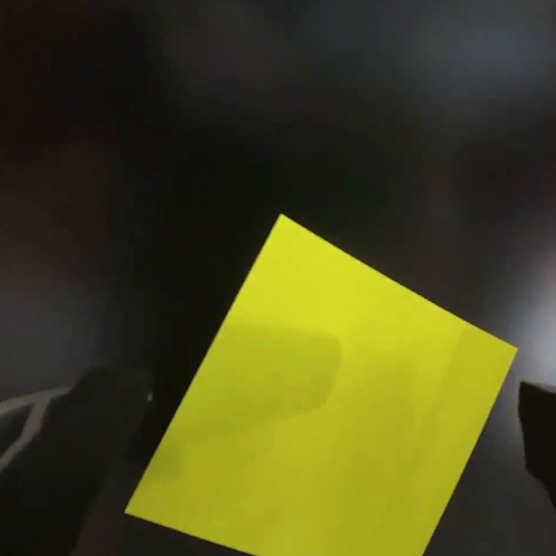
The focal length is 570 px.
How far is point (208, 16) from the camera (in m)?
0.159
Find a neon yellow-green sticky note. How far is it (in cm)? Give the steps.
Location: (323, 411)
Endpoints: (202, 362), (454, 488)
Span in the image = √((454 − 202)² + (488 − 362)²) = 282 px
Real span ≈ 7.4 cm
Distance from the camera = focal length × real span ÷ span in the image = 570 × 7.4 ÷ 282 = 15.0 cm
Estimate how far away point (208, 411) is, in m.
0.142
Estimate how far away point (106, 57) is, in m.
0.154
